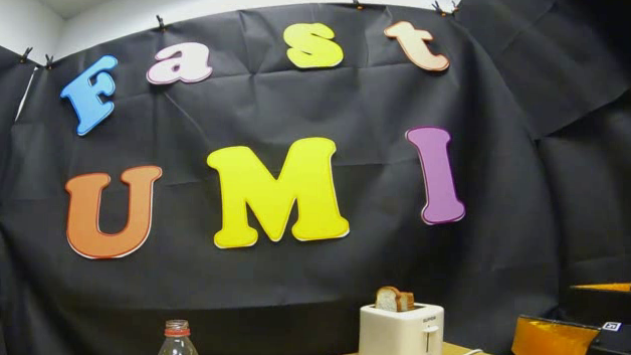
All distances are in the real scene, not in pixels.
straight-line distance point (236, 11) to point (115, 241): 106 cm.
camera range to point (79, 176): 76 cm.
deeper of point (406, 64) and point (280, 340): Point (406, 64).
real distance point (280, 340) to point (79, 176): 78 cm.
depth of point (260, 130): 88 cm.
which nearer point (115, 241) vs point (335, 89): Point (115, 241).
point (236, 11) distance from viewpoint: 110 cm.
